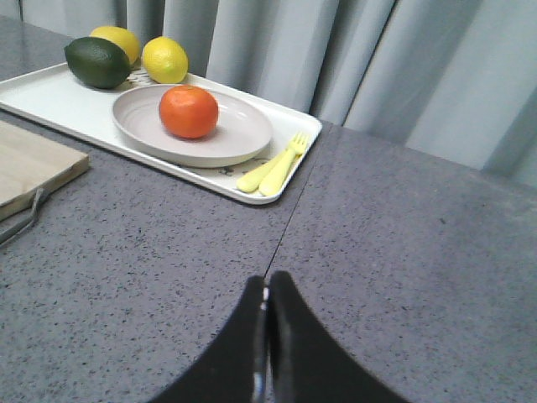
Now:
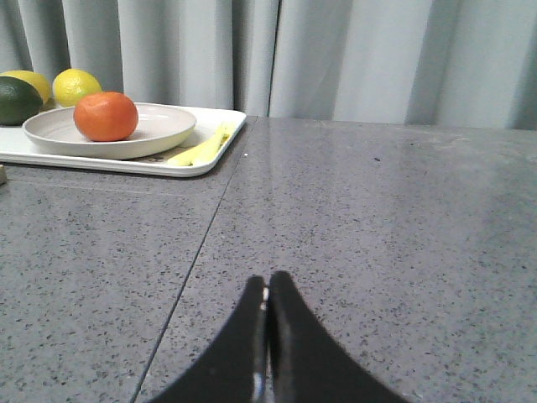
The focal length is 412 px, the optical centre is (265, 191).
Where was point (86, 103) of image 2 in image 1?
[174, 98]
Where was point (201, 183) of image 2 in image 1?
[263, 215]
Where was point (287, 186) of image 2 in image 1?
[345, 240]
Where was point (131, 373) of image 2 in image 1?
out of view
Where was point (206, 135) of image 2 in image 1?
[278, 145]
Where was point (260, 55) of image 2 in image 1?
[352, 64]
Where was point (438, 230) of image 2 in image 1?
[483, 345]
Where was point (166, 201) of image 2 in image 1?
[228, 233]
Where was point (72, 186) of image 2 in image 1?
[146, 191]
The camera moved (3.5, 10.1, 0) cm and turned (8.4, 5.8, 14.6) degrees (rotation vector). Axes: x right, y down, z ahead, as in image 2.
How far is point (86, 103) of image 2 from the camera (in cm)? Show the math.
Match in image 1: (174, 98)
Lens distortion: small
Corrected for the turn = (174, 98) rotated by (-8.4, -5.8, -14.6) degrees = (118, 189)
Shift in y = 189 - 103 = 86 px
Pixels from centre = 189 - 191 = -2 px
Depth = (focal length · move down - pixels from centre · move ahead) / shift = (412 · 10.1 - (-2) · 0) / 86 = (4161.2 - 0) / 86 = 4161.2 / 86 = 48.4 cm
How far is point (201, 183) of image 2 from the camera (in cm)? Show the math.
Match in image 1: (263, 215)
Lens distortion: small
Corrected for the turn = (263, 215) rotated by (-8.4, -5.8, -14.6) degrees = (235, 281)
Shift in y = 281 - 183 = 98 px
Pixels from centre = 281 - 191 = 90 px
Depth = (focal length · move down - pixels from centre · move ahead) / shift = (412 · 10.1 - 90 · 0) / 98 = (4161.2 - 0) / 98 = 4161.2 / 98 = 42.5 cm
